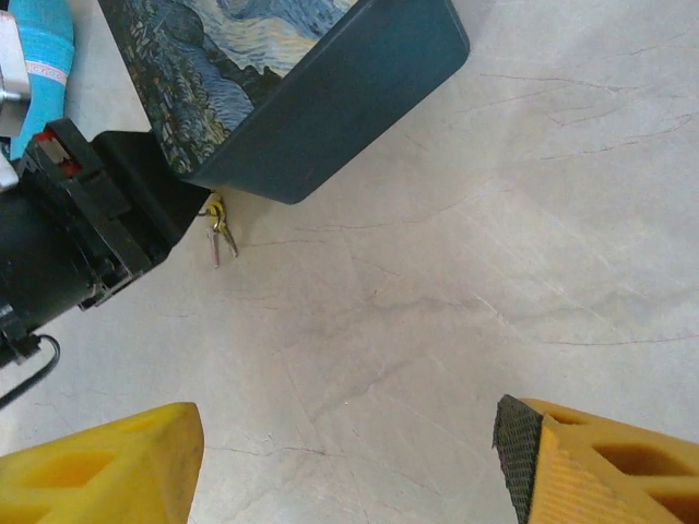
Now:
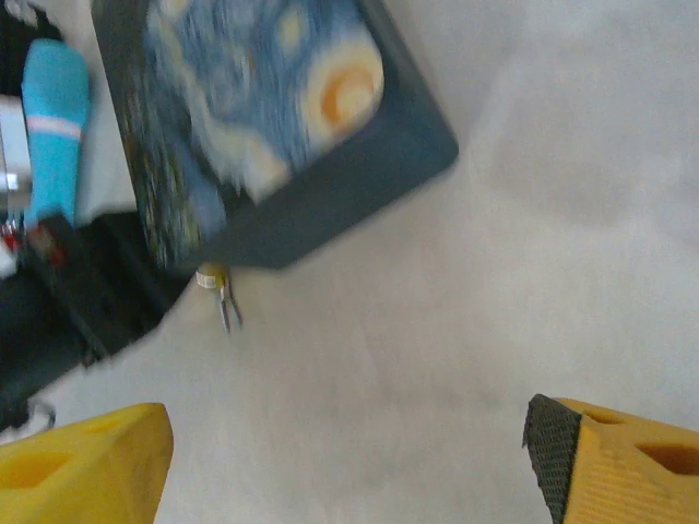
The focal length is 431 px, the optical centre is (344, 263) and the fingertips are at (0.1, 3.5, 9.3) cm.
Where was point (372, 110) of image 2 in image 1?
out of view
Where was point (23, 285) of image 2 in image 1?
[26, 200]
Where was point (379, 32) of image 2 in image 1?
out of view
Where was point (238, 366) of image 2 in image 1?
[228, 294]
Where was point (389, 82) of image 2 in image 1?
out of view
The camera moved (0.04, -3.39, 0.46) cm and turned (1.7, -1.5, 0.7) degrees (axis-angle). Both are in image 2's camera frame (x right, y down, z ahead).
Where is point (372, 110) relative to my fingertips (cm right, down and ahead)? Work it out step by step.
In image 1: out of view, so can't triangulate
Depth ≈ 13.2 cm
Right of the camera = (x - centre x) · depth / focal length = (372 - 344) · 13.2 / 431 = 0.9 cm
Down from the camera = (y - centre y) · depth / focal length = (110 - 263) · 13.2 / 431 = -4.7 cm
From the fingertips = (right, down, depth) - fingertips = (0.9, -4.7, 13.2) - (0.1, 3.5, 9.3) = (0.8, -8.2, 3.9) cm
Would the fingertips close on that exact spot? no
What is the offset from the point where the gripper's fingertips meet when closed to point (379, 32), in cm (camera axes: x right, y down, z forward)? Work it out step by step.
In image 1: out of view, so can't triangulate
Depth ≈ 13.2 cm
Right of the camera = (x - centre x) · depth / focal length = (379 - 344) · 13.2 / 431 = 1.1 cm
Down from the camera = (y - centre y) · depth / focal length = (32 - 263) · 13.2 / 431 = -7.1 cm
From the fingertips = (right, down, depth) - fingertips = (1.1, -7.1, 13.2) - (0.1, 3.5, 9.3) = (1.0, -10.6, 3.9) cm
Would the fingertips close on that exact spot? no
